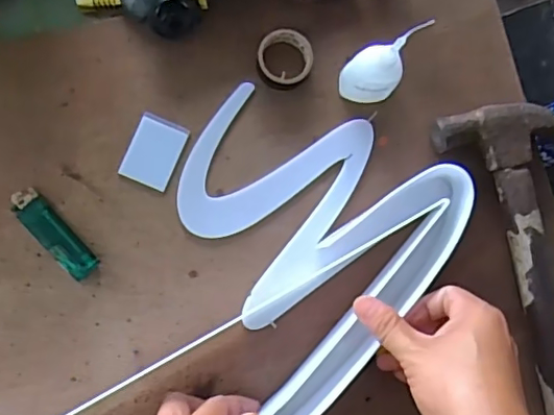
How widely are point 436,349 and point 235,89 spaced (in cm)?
25.4

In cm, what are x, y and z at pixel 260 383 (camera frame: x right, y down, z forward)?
(-1.3, 13.7, 46.0)

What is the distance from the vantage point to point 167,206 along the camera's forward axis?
0.466 meters

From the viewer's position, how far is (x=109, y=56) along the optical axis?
471mm

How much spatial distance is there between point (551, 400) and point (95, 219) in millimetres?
385

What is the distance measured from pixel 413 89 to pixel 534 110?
97mm

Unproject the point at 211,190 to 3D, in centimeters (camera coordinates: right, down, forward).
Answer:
(-5.2, -1.4, 46.9)

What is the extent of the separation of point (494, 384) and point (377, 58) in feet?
0.760

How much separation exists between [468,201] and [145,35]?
0.286 meters

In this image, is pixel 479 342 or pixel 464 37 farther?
pixel 464 37

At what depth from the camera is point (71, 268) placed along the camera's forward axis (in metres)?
0.443

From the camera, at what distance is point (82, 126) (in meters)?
0.465

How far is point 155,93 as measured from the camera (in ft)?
1.552

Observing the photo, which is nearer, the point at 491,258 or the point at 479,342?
the point at 479,342

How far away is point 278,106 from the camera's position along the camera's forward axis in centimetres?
48.4

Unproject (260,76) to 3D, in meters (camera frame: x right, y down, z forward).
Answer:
(-0.014, -0.107, 0.482)

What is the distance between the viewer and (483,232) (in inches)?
19.45

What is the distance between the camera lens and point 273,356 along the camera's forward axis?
460mm

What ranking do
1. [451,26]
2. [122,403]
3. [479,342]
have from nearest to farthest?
[479,342] < [122,403] < [451,26]

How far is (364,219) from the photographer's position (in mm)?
473

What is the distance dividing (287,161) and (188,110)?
91 millimetres

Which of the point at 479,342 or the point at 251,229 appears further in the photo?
the point at 251,229

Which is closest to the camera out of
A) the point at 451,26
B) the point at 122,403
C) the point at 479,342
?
the point at 479,342
